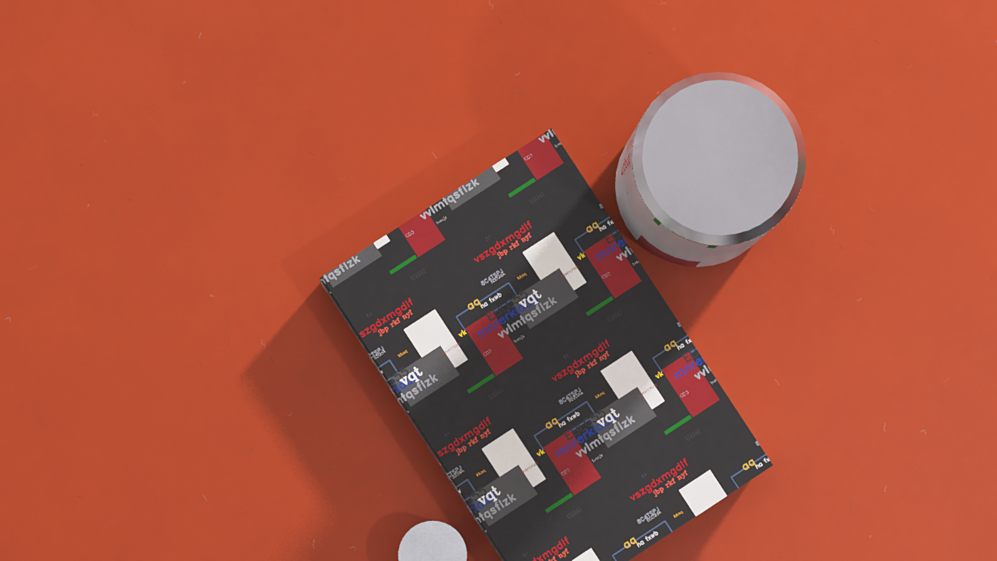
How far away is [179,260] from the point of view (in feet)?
4.854

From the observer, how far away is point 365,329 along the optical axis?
1455 millimetres

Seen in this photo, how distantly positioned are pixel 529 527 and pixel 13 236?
268mm

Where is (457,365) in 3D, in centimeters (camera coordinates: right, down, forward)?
(-1.8, 3.8, 145.5)

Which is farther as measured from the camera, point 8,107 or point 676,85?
point 8,107

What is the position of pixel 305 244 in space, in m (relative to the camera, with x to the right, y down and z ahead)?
(-0.087, -0.016, 1.482)

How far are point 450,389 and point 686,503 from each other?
11.6cm

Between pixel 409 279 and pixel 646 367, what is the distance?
4.44 inches

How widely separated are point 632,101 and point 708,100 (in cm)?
11.4

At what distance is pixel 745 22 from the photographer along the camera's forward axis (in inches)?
58.96

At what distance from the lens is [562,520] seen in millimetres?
1451

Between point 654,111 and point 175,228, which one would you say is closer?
point 654,111

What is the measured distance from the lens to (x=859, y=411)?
148.4 centimetres

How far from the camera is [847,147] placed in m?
1.494

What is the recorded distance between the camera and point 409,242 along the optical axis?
1.459 meters

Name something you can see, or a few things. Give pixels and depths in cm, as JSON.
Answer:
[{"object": "can", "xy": [710, 169], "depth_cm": 138.0}]

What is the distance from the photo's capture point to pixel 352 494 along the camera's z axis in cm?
147.3
